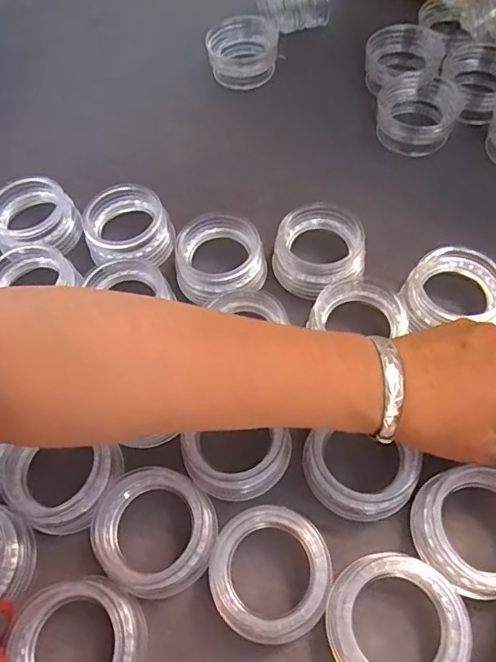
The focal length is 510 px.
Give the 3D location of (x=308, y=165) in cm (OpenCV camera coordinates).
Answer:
(5.6, -15.1, 46.4)

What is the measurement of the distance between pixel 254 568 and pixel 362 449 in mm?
100

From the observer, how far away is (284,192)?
0.463m

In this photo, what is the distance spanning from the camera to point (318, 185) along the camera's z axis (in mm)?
445

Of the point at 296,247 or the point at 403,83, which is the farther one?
the point at 403,83

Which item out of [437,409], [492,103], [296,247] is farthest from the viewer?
[492,103]

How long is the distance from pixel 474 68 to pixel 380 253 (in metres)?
0.230

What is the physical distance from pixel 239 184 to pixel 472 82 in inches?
9.48

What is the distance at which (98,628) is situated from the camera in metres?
0.278

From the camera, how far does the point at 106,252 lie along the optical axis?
1.255 ft

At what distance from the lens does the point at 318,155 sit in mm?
465

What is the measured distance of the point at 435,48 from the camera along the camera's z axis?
0.494m

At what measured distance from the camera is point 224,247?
41.4 centimetres

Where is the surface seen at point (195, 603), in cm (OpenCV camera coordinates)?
(-2.9, 15.2, 28.3)

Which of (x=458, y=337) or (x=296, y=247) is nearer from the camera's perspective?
(x=458, y=337)

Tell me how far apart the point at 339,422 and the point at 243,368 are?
2.22 inches

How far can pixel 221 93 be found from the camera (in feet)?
1.733

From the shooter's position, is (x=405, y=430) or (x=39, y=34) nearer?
(x=405, y=430)

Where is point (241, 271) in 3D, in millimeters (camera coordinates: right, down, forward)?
(-4, -42, 358)

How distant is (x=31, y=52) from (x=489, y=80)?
52.0cm

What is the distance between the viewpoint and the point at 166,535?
30.1 centimetres

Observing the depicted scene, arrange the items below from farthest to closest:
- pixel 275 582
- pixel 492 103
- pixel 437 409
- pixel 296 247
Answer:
pixel 492 103 > pixel 296 247 > pixel 275 582 > pixel 437 409

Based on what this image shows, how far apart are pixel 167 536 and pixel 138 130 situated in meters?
0.754
